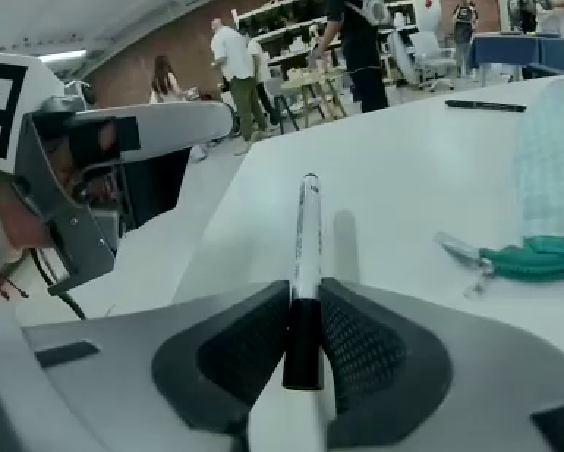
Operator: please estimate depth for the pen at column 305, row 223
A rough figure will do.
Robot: 14 cm
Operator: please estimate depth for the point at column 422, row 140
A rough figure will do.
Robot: 23 cm
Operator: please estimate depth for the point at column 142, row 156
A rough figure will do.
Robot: 12 cm
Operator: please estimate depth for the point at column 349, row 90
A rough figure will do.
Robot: 303 cm
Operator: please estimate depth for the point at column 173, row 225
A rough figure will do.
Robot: 199 cm
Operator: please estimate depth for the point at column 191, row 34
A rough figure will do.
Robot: 303 cm
